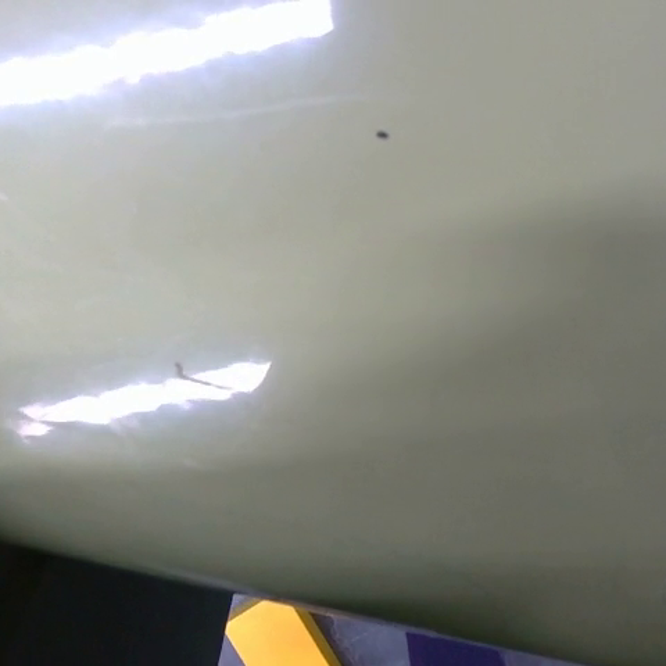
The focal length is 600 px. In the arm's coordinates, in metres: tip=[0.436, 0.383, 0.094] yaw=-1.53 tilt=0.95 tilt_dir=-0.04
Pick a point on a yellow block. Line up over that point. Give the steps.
Yellow block: pixel (275, 637)
Going straight down, the gripper lands at: (407, 402)
Gap right in the picture ≈ -0.041 m
Gap up in the picture ≈ -0.090 m
Picture right, in the arm's axes = (cos(yaw), sin(yaw)) = (cos(-1.53), sin(-1.53)) = (0.041, -0.999)
Picture up, in the arm's axes = (-sin(yaw), cos(yaw)) = (0.999, 0.041)
Move = gap right · picture right + gap up · picture up = -0.041 · (0.041, -0.999) + (-0.090) · (0.999, 0.041) = (-0.092, 0.037) m
New position = tip + move = (0.436, 0.383) + (-0.092, 0.037) = (0.344, 0.420) m
Length of the move = √((-0.092)² + 0.037²) = 0.099 m
Lined up before the move (within 0.02 m)? 0.099 ≥ 0.02, so no
